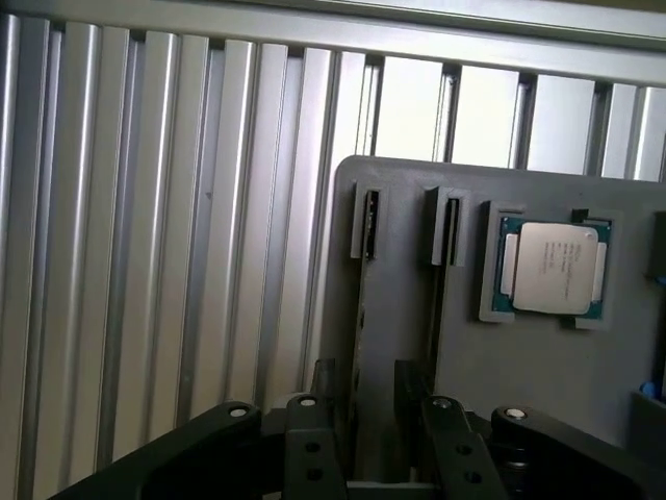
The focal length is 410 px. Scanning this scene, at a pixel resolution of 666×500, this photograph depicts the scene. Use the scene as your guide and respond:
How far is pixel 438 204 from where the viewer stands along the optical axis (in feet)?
0.59

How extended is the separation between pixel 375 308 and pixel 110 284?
137 millimetres

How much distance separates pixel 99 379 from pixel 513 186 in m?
0.23

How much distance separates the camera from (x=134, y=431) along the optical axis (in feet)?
0.69

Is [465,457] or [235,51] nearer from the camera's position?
[465,457]

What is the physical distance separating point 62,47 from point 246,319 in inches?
6.58

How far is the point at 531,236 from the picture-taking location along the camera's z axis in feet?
0.62

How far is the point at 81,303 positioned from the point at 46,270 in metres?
0.03

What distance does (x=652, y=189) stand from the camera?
0.20 metres

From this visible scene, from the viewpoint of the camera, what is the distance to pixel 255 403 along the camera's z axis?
0.21 m

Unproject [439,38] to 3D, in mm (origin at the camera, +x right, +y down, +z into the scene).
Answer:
(55, -110, 206)

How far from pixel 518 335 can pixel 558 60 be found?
142 millimetres

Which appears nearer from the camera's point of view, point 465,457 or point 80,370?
point 465,457

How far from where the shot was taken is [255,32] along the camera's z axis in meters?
0.20

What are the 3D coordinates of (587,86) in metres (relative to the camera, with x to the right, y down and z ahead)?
(0.132, -0.086, 0.209)

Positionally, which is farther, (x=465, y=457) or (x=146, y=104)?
(x=146, y=104)

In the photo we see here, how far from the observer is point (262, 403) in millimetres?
214

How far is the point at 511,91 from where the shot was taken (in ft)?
0.68

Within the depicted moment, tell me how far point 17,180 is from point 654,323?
33.4 centimetres

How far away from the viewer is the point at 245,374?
0.21 meters

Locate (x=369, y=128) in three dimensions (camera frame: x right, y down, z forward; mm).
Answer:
(19, -65, 210)
